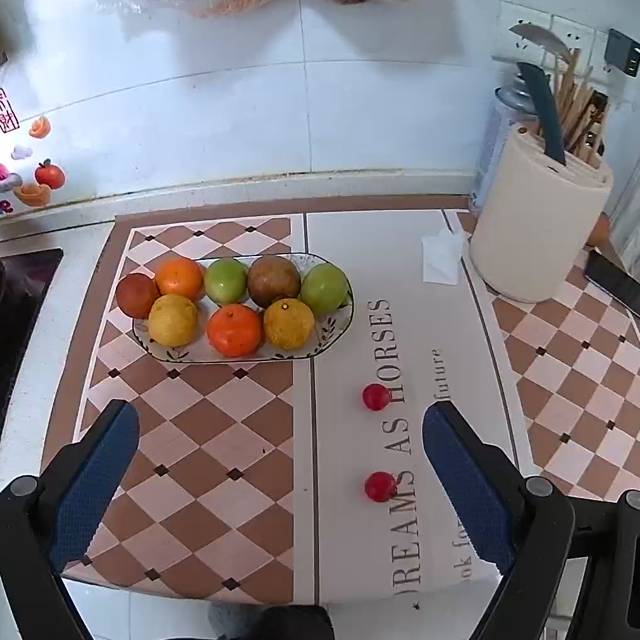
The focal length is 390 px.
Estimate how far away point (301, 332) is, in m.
0.421
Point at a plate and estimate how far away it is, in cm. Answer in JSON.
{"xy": [329, 328], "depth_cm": 46.1}
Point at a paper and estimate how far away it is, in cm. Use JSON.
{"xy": [441, 252], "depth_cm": 49.5}
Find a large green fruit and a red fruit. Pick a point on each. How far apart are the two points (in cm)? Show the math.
Large green fruit: pixel (326, 286), depth ≈ 44.2 cm
Red fruit: pixel (382, 486), depth ≈ 33.7 cm
Gap in the image plane ≈ 20.0 cm
Depth gap = 44.2 - 33.7 = 10.5 cm
Distance = √(gap in the image plane² + depth gap²) = √(20.0² + 10.5²) = 22.6 cm
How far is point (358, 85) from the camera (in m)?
0.470
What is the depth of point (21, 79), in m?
0.417
